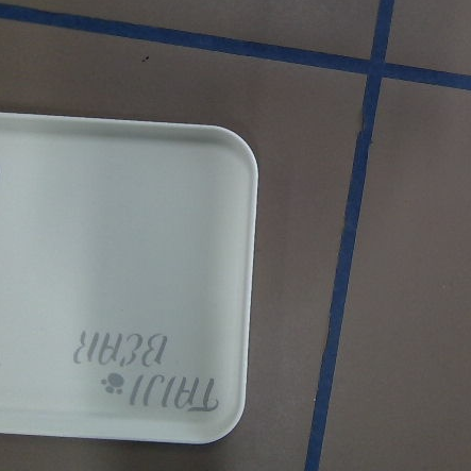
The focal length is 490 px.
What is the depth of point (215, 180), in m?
0.345
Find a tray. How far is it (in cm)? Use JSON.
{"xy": [99, 236], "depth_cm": 34.7}
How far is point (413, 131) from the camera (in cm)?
34.8
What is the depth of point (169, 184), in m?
0.345
